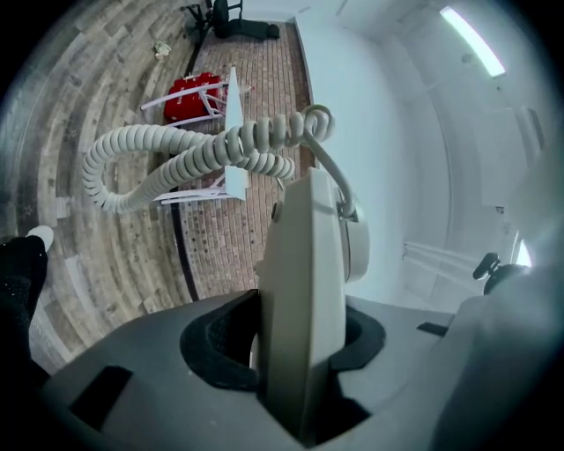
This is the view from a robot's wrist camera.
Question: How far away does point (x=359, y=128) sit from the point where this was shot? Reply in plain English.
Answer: Depth: 113 cm.

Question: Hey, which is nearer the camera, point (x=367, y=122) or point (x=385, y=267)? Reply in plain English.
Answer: Looks like point (x=367, y=122).

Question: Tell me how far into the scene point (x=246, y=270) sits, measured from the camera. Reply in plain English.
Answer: Somewhere near 130 cm.

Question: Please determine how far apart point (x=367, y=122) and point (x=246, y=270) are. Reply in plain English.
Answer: 210 cm or so.

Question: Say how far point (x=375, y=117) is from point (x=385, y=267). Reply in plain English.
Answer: My estimate is 191 cm.

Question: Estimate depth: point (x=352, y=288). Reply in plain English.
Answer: That's 142 cm.

